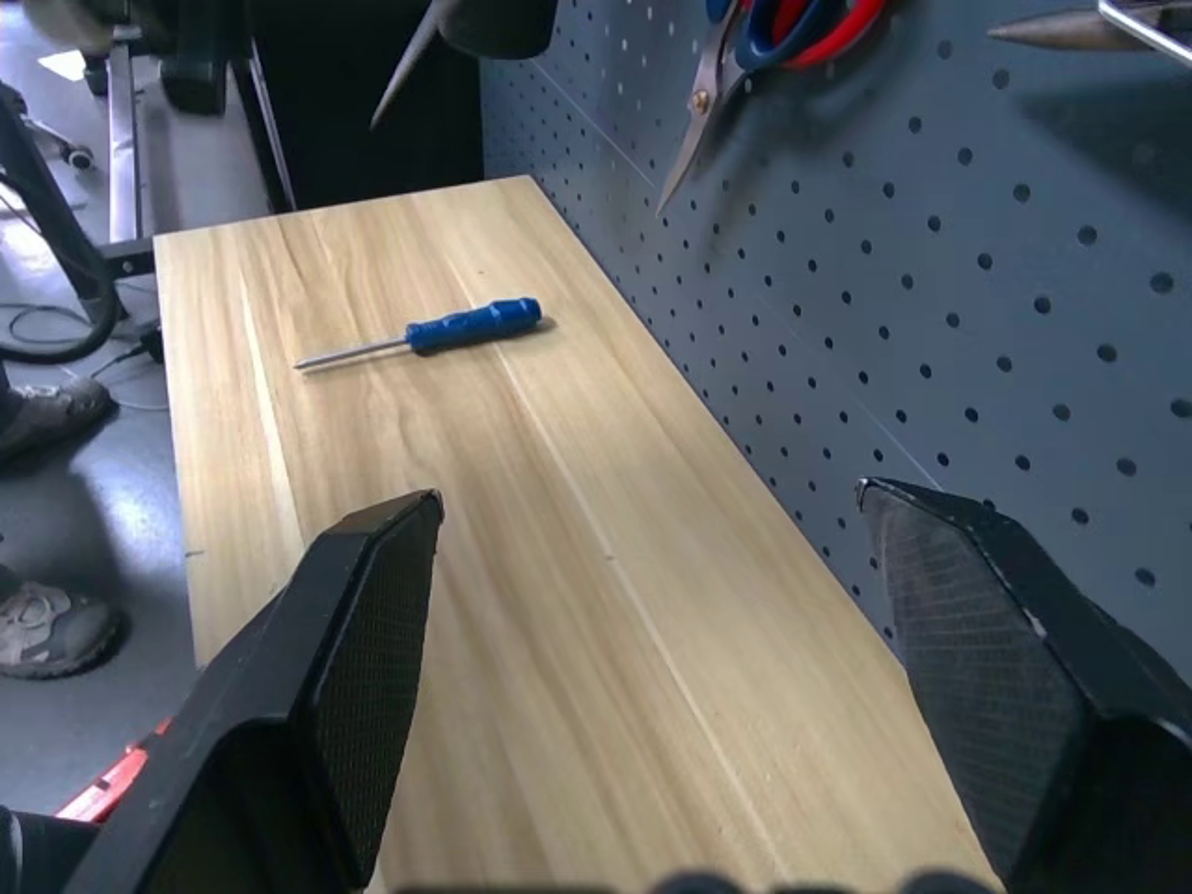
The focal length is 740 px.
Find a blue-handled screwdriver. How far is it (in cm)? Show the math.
Pixel: (503, 317)
Edge pixels: (294, 365), (540, 310)
Apparent span = √((540 - 294)² + (365 - 310)²) = 252 px
Real span ≈ 15.3 cm
Depth = focal length × real span / apparent span = 740 × 15.3 / 252 = 44.9 cm
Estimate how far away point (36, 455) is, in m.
1.165
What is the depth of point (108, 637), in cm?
96.9
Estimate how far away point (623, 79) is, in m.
0.422
